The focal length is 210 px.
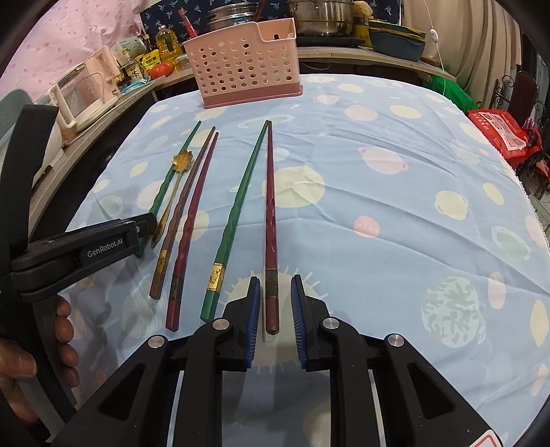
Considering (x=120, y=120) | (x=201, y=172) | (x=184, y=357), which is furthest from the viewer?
(x=120, y=120)

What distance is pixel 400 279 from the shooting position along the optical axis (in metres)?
0.119

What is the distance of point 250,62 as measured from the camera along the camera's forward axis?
26.4cm

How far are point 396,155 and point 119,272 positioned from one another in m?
0.294

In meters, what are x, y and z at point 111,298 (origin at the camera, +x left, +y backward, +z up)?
(0.146, -0.140, -0.059)

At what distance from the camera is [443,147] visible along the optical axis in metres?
0.188

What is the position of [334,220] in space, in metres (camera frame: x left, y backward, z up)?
(-0.043, -0.153, 0.008)

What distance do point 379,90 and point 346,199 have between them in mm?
316

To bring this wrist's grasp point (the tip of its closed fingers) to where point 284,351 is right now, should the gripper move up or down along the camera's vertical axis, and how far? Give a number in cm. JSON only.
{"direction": "down", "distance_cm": 3.2}

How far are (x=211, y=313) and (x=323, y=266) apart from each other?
78 millimetres

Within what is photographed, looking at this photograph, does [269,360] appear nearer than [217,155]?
Yes

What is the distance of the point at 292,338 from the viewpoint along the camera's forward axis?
111 millimetres

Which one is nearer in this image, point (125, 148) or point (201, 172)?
point (201, 172)

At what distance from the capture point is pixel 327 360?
0.208 feet

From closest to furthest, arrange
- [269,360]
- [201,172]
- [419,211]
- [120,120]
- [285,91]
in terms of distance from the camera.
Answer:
[269,360]
[419,211]
[201,172]
[285,91]
[120,120]

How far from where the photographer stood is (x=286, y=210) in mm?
165

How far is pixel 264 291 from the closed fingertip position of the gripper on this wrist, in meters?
0.009

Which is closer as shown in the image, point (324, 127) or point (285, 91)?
point (324, 127)

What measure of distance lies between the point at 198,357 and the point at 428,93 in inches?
22.58

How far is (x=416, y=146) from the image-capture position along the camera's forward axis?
0.193m

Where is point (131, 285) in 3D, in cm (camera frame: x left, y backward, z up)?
(12.2, -14.5, -4.6)

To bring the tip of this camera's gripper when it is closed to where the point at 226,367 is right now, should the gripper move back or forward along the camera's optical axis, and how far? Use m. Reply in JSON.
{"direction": "back", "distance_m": 0.066}

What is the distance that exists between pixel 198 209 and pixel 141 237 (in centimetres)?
6.1

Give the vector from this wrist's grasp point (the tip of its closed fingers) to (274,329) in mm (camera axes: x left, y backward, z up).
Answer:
(2, 15, -20)

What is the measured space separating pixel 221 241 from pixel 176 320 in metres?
0.068

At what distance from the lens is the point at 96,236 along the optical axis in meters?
0.090

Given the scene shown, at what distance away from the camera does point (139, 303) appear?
13.5cm
